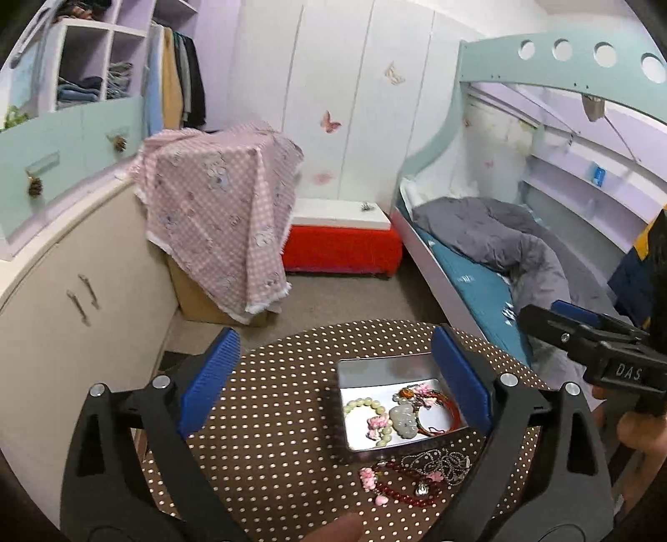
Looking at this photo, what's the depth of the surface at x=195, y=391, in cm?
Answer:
About 7 centimeters
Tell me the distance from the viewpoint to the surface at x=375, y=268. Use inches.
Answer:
About 61 inches
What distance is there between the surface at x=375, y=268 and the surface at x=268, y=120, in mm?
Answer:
About 1090 millimeters
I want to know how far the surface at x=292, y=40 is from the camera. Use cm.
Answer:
About 104 centimeters
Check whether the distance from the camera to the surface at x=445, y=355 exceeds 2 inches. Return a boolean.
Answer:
True
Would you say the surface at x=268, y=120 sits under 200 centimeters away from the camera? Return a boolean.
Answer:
True
